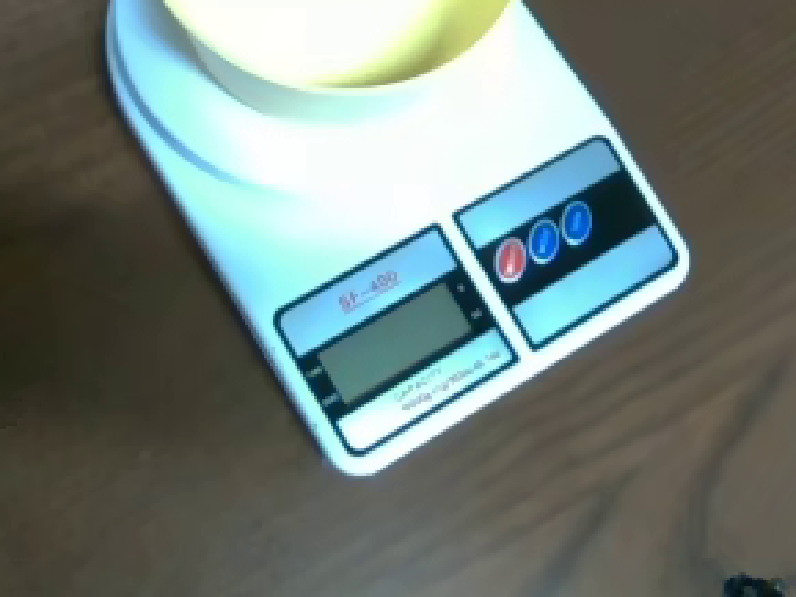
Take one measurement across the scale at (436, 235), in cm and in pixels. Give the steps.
True span ≈ 14.9 cm
Opposite edges: (200, 242), (541, 34)
Span in the image = √((541 − 200)² + (242 − 34)²) = 399 px
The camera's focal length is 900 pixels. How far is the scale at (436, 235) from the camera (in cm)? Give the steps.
Distance = focal length × true span ÷ span in the image = 900 × 14.9 ÷ 399 = 33.6 cm
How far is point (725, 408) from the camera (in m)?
0.322
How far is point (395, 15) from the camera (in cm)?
30.6
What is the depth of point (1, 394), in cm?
30.3
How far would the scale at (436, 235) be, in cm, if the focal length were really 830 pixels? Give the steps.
Distance = focal length × true span ÷ span in the image = 830 × 14.9 ÷ 399 = 31.0 cm
